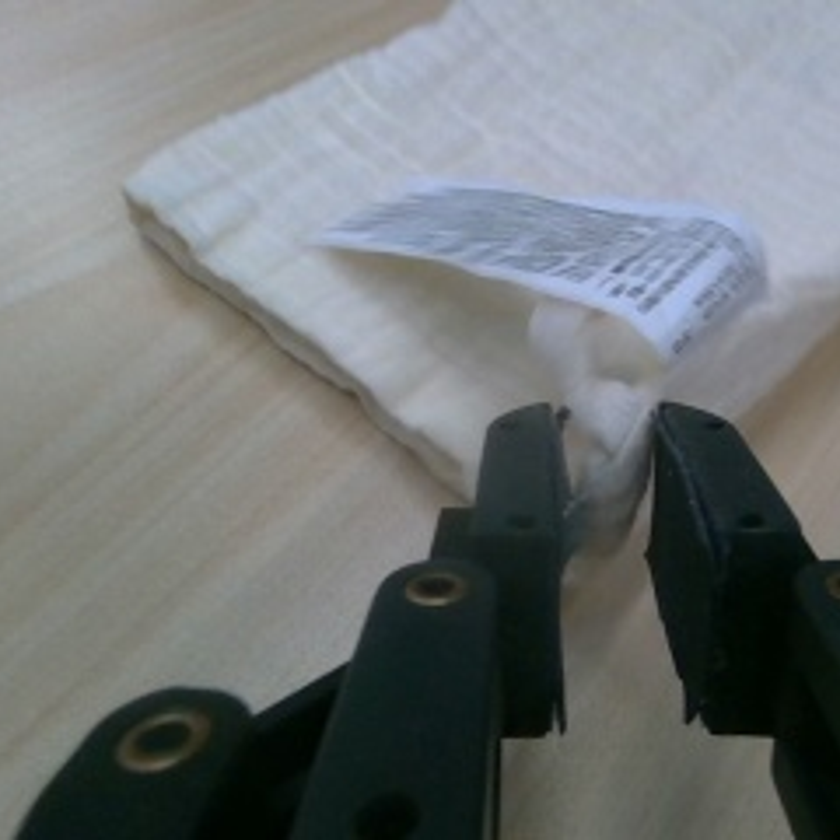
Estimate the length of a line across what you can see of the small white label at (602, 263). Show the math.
Physical size ≈ 8.4 cm
Edges: (362, 211), (752, 297)
Size in the image = √((752 − 362)² + (297 − 211)²) = 399 px
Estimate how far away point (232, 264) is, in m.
0.151
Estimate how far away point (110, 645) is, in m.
0.115
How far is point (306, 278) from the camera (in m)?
0.147
